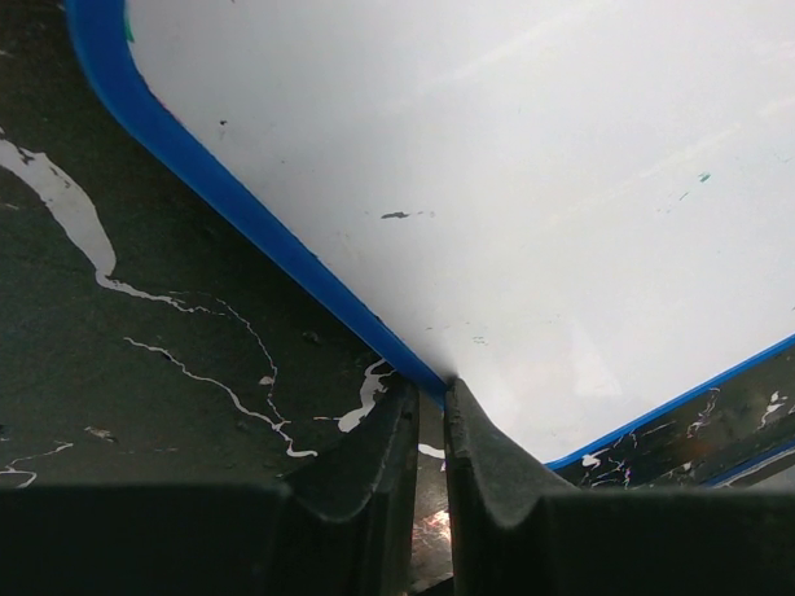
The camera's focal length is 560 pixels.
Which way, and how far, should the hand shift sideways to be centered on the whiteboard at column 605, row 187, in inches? Right by 1.5 inches
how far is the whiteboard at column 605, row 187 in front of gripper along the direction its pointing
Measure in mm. About 12 millimetres
